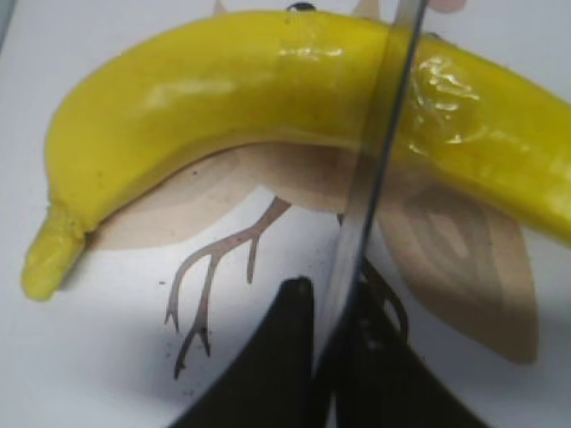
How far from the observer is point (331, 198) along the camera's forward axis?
0.15 metres

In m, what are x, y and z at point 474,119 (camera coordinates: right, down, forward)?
(0.039, -0.020, 0.118)

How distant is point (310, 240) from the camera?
15.0cm

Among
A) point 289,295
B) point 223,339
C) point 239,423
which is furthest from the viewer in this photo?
point 223,339

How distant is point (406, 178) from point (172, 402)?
3.17 inches

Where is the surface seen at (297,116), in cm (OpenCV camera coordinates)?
(0.2, -2.0, 12.0)

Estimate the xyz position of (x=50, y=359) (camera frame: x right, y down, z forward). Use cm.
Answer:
(-5.7, 3.5, 14.9)

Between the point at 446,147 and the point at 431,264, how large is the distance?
4.1 cm

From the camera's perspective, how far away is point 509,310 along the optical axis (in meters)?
0.15

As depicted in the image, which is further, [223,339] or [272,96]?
[223,339]

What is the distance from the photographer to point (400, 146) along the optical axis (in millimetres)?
120

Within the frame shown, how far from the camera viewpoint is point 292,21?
0.389 ft

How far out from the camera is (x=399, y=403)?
0.252 feet

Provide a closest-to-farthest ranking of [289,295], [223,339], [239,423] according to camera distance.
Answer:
[239,423], [289,295], [223,339]

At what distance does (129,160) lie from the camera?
0.12m

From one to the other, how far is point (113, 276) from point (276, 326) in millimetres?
65

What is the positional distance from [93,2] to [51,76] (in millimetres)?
22

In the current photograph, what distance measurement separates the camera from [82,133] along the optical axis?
12.3 centimetres

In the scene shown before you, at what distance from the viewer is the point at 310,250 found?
0.15 m

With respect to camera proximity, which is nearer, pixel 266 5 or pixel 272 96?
pixel 272 96

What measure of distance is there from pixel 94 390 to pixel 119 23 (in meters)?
0.09

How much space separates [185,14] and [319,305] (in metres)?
0.09

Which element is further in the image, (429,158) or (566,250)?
(566,250)
